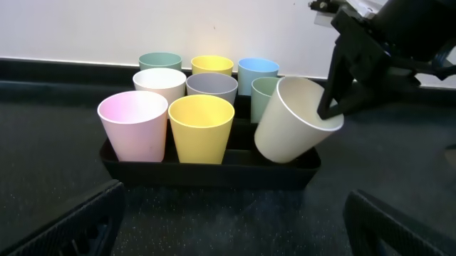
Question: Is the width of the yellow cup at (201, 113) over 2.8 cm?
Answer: yes

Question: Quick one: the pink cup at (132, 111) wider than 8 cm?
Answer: no

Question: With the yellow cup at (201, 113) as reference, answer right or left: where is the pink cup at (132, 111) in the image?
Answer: left

